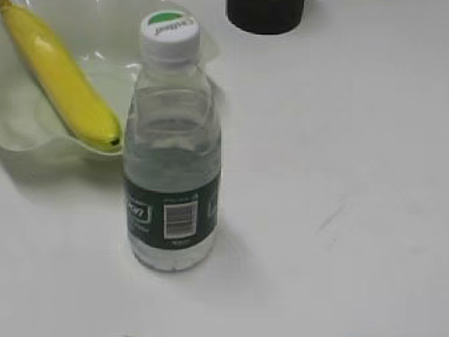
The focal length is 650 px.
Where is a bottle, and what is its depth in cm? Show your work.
Pixel: (173, 139)
Edge pixels: (125, 141), (220, 141)
Size in pixels = 220 - 125 = 95 px
True size ≈ 5.4 cm
Distance = focal length × true size / size in pixels = 650 × 5.4 / 95 = 36.9 cm
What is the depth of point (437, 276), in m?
0.446
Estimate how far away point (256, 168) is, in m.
0.507
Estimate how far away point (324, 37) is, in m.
0.635
